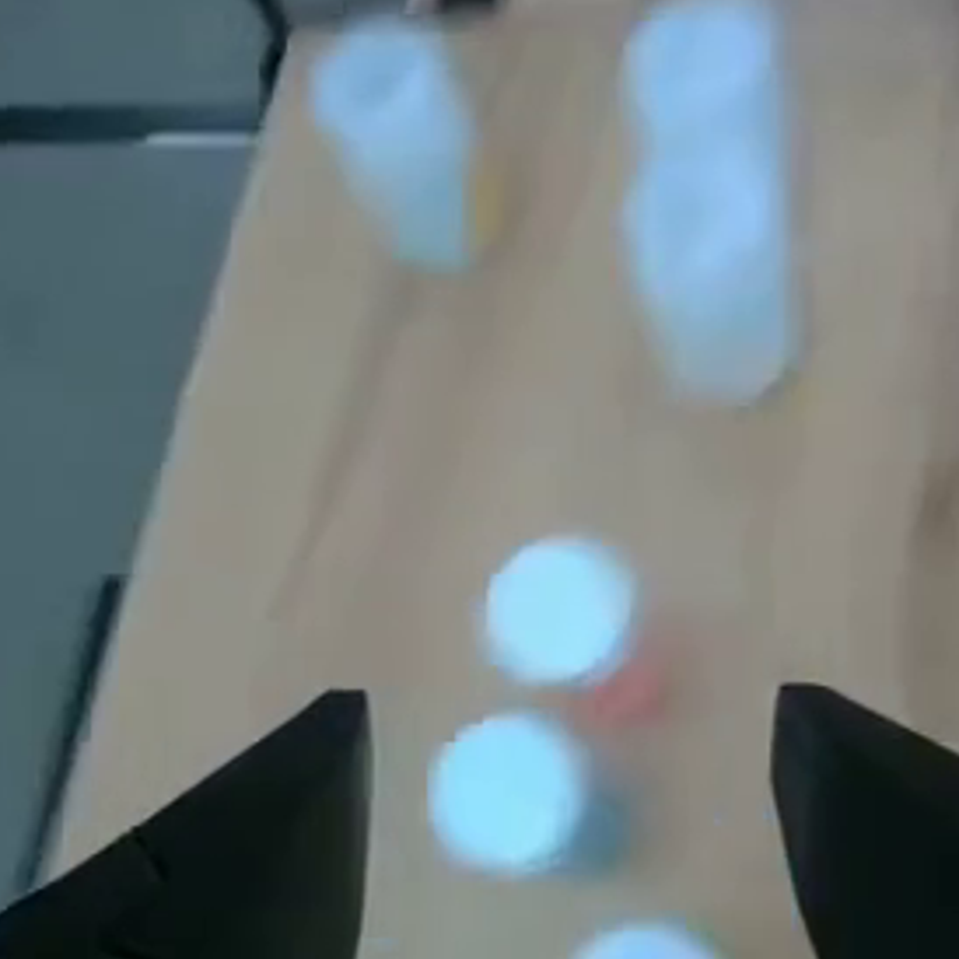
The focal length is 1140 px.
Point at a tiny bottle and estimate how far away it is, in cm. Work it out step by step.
Location: (505, 792)
Opposite edges: (428, 796), (596, 796)
Size in the image = 596 − 428 = 168 px
True size ≈ 2.8 cm
Depth = focal length × true size ÷ size in the image = 1140 × 2.8 ÷ 168 = 19.0 cm
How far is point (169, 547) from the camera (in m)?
0.297
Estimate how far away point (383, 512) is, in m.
0.282
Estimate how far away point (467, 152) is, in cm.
27.2
